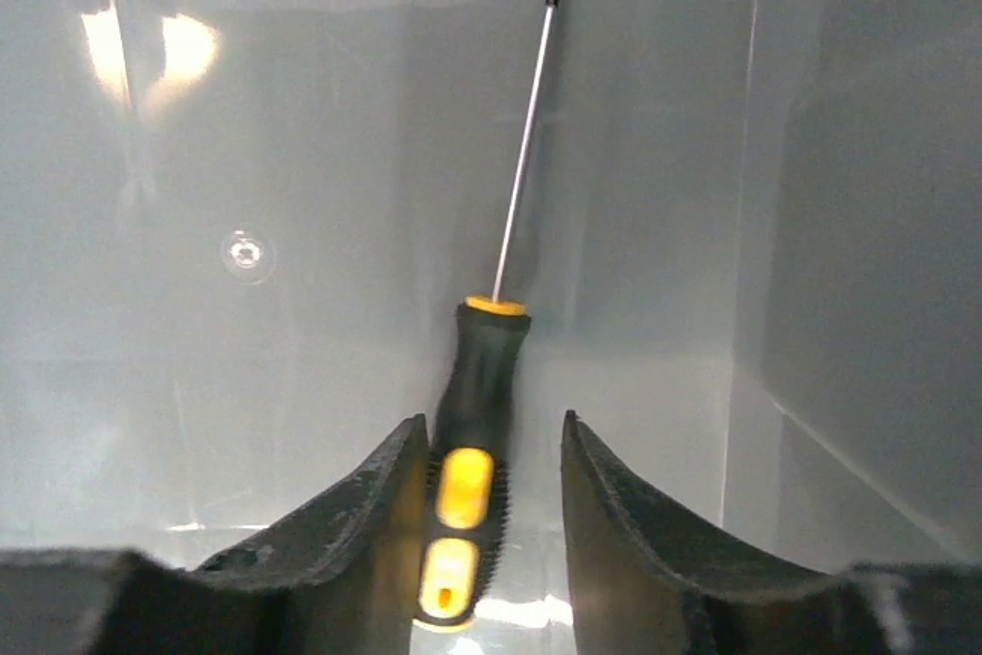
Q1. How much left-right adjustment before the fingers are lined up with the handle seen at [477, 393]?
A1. 0.4 cm left

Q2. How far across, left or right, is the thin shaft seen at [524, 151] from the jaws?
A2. 0.7 cm right

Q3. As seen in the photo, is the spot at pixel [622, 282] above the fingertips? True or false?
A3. true

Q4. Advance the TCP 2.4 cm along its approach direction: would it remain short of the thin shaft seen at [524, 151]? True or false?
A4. true

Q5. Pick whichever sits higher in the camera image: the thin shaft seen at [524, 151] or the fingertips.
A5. the thin shaft seen at [524, 151]

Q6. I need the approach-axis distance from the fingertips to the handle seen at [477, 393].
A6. 0.8 cm

